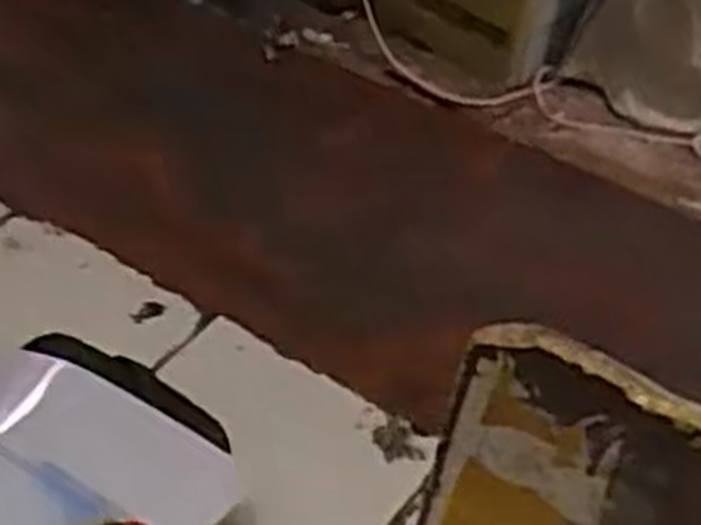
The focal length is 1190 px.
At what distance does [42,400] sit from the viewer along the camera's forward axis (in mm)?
1098

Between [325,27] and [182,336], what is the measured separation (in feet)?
2.33

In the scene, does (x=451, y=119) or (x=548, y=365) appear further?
(x=451, y=119)

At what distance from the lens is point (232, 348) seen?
1255mm

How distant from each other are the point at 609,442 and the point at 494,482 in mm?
105

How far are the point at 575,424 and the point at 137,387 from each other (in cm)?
59.1

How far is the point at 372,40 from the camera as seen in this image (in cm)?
175.8

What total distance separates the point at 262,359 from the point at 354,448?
13.7cm

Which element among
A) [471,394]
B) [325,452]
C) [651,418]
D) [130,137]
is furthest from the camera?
[130,137]

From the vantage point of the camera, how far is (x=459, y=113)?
5.454ft

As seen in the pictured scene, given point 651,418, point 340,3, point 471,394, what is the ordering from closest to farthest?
point 651,418, point 471,394, point 340,3

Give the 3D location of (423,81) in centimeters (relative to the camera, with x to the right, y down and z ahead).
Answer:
(10.2, -25.4, 168.4)

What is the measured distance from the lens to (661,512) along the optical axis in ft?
2.35

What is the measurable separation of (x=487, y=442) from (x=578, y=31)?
3.216 ft

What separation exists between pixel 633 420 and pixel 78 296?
0.77 metres

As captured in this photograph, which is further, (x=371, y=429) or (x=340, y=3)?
(x=340, y=3)

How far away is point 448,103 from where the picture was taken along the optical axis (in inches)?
66.76

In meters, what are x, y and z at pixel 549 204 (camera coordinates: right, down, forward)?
(0.252, -0.074, 1.538)

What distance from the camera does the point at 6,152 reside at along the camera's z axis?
5.460 ft

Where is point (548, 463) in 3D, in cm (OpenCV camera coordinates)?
(12.2, 12.4, 74.9)

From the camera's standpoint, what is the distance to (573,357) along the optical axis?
68.9 cm

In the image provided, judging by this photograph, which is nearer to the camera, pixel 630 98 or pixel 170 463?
pixel 170 463

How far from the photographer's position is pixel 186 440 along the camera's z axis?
1.05 m
